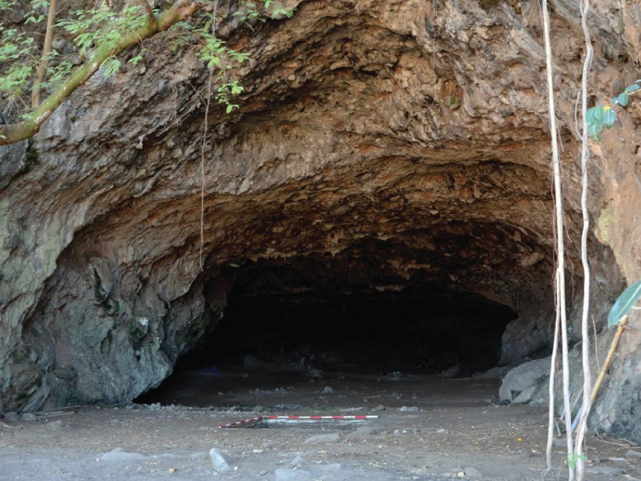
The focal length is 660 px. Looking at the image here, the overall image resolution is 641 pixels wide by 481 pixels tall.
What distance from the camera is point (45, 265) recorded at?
8524 millimetres

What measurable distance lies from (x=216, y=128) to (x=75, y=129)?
174 cm

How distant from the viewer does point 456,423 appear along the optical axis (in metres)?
7.11

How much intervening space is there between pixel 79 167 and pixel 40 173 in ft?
1.49

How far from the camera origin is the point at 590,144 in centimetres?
629

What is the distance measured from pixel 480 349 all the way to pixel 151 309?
29.7ft

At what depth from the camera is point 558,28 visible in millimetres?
5792

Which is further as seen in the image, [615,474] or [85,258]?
[85,258]

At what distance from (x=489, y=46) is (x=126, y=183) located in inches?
194

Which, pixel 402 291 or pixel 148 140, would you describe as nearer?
pixel 148 140

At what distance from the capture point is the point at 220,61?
6.29 metres

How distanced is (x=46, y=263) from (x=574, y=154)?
6531mm

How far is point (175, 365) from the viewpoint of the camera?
12830 mm

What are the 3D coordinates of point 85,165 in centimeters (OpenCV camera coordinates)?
(-291, -93, 819)

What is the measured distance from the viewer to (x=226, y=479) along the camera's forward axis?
4443 millimetres

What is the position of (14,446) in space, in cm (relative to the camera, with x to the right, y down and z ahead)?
(-275, 185, 592)

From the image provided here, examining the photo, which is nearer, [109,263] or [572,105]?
[572,105]

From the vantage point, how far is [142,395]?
36.1ft

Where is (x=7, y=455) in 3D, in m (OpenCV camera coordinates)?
(-2.60, 1.78, 5.47)

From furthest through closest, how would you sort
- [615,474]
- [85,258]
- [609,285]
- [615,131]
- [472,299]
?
[472,299] → [85,258] → [609,285] → [615,131] → [615,474]

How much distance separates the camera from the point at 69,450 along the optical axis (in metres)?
5.71

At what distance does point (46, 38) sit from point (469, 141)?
192 inches

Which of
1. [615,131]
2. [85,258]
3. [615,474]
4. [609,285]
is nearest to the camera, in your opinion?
[615,474]
